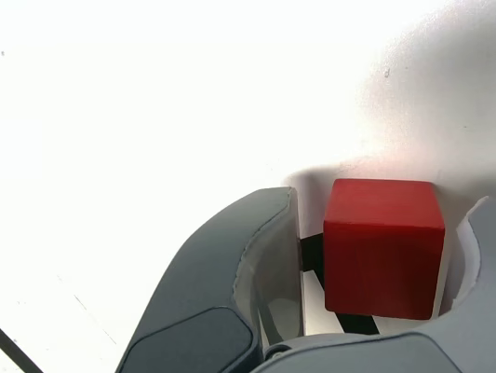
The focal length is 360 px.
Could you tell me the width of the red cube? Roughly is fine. 40 mm
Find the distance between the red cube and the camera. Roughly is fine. 122 mm
